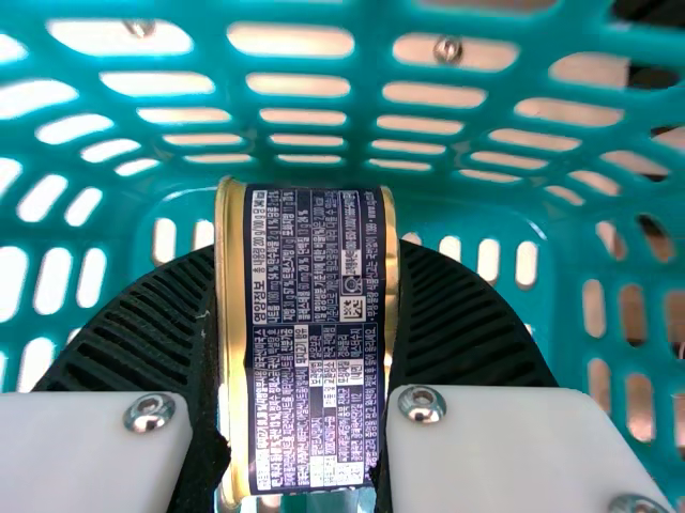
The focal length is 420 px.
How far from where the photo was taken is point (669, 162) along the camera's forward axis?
11.8 centimetres

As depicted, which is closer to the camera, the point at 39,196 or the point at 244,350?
the point at 244,350

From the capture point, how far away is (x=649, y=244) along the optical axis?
0.143 meters

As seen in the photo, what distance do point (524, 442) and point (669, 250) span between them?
0.367 ft

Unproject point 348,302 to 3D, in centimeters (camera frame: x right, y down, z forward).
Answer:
(0.1, 1.4, 11.2)

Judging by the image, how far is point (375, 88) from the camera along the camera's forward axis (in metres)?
0.103

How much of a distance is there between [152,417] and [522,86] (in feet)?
0.340

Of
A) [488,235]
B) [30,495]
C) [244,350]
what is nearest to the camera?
[30,495]

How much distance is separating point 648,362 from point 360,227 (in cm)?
11.6

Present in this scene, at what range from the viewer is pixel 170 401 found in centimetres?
6.9

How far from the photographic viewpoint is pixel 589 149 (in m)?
0.126

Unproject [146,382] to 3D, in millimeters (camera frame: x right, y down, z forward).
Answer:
(-37, 25, 79)

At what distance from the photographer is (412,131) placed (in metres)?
0.127

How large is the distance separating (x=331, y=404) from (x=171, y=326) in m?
0.047

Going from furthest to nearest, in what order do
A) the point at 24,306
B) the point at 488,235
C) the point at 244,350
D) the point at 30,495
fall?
the point at 488,235
the point at 24,306
the point at 244,350
the point at 30,495

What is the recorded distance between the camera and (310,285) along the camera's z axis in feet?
0.363

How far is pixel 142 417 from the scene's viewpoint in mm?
65

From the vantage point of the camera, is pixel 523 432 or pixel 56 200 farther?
pixel 56 200

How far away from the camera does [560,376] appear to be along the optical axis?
18.5 cm

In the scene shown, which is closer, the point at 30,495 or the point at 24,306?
the point at 30,495

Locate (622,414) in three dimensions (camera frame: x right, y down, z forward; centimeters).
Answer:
(10.4, 6.1, 15.3)

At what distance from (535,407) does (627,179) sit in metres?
0.103

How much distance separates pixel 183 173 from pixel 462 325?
12.5 centimetres
